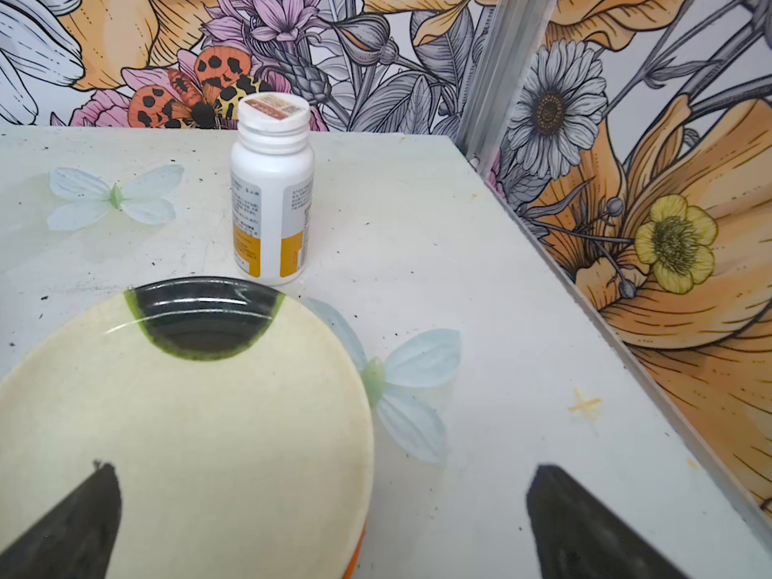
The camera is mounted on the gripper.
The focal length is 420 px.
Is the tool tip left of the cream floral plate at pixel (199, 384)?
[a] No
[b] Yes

[a]

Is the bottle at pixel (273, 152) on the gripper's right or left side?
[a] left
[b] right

[a]

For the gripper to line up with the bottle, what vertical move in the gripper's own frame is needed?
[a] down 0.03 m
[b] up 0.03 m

[b]

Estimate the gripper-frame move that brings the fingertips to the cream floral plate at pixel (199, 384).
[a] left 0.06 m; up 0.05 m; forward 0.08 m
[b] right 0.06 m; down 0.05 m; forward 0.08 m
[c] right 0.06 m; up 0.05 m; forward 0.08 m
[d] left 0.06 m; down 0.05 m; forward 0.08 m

[d]

